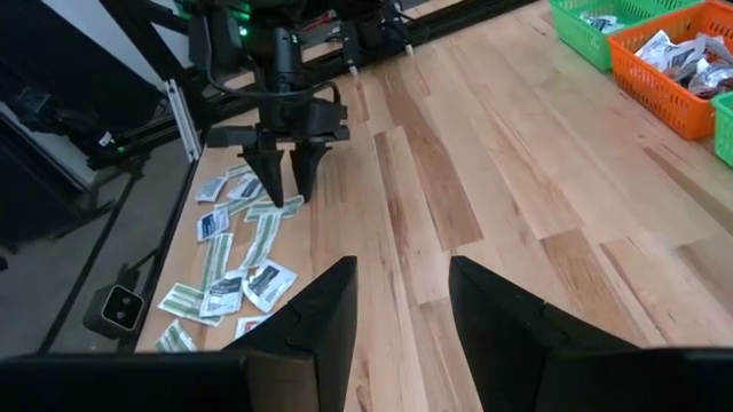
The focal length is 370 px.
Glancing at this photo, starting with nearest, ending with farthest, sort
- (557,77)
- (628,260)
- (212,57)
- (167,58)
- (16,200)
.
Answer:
(628,260)
(212,57)
(557,77)
(167,58)
(16,200)

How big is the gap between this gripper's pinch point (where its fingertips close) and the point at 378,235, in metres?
0.300

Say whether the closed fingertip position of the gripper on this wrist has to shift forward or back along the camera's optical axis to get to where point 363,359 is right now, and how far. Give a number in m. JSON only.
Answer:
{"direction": "forward", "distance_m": 0.211}

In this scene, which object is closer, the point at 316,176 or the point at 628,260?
the point at 628,260

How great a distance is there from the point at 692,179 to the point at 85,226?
120.43 inches

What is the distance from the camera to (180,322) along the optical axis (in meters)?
0.416

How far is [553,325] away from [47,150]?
3.211 metres

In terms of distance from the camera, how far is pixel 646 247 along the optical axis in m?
0.306

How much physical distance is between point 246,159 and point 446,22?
468 mm

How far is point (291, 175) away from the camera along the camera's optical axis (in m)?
0.538

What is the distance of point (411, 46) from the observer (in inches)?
26.63

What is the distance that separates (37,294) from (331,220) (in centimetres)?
255.2

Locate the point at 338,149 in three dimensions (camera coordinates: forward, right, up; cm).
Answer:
(54.1, -5.1, 8.2)

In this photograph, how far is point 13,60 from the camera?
7.392ft

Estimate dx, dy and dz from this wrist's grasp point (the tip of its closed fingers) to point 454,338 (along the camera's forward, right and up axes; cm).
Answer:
(19.9, 5.7, -9.2)

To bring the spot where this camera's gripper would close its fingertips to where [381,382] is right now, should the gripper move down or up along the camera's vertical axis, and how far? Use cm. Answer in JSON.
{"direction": "down", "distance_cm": 12.7}

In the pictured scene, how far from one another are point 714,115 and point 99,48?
12.099ft

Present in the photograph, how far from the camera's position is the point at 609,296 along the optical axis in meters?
0.290

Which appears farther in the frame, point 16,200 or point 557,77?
point 16,200

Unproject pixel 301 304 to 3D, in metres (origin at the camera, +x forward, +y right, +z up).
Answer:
(0.074, -0.014, -0.020)

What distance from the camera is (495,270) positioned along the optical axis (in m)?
0.336

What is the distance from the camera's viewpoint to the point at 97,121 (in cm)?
74.9

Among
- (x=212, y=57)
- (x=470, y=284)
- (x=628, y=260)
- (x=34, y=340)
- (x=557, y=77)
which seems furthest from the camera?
(x=34, y=340)

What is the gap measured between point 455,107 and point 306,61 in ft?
1.181

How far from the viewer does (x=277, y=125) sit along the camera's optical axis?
1.421ft

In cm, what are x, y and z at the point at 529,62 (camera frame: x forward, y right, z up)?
(53.0, 22.5, 20.6)
